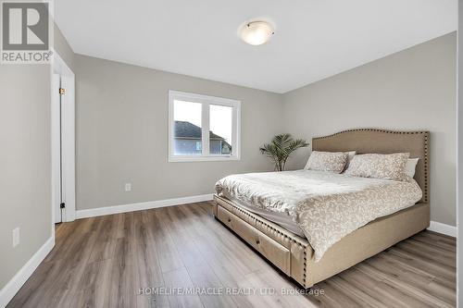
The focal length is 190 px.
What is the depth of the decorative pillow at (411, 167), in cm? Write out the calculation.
Edges: (415, 157), (409, 177)
True span ≈ 26.6 cm
Span in the image = √((415 - 409)² + (177 - 157)²) = 21 px
Depth = focal length × true span / span in the image = 190 × 26.6 / 21 = 240.7 cm
